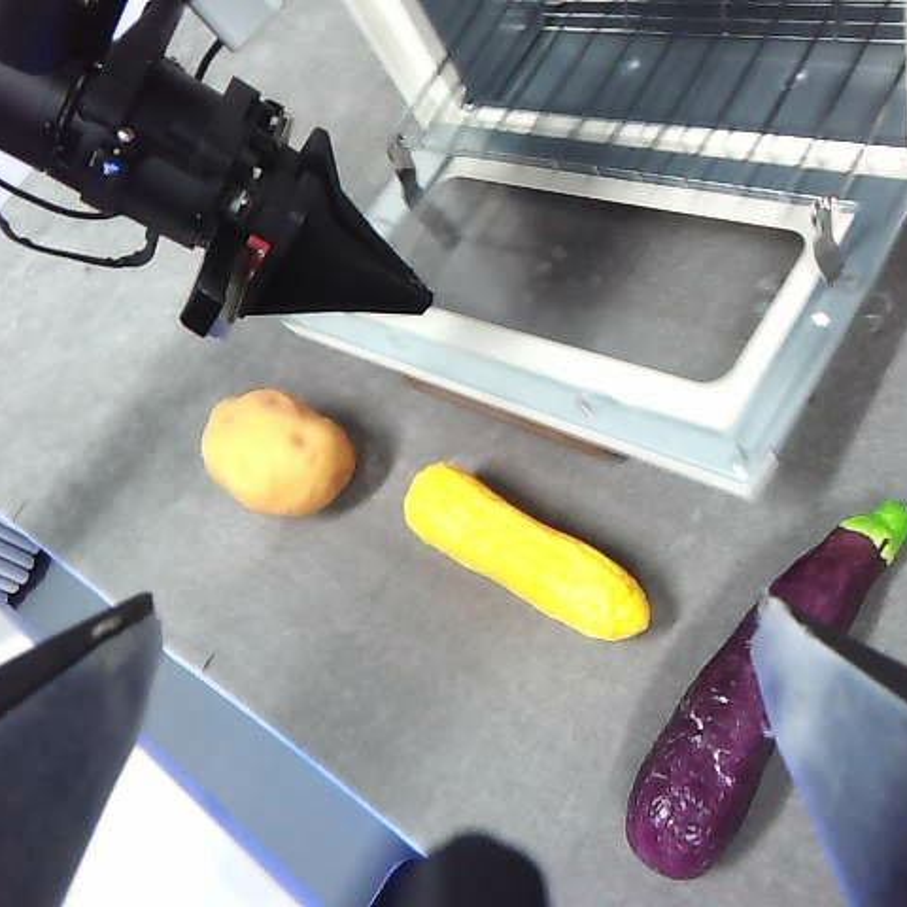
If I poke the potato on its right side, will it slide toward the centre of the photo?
no

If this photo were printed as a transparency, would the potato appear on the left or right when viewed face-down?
right

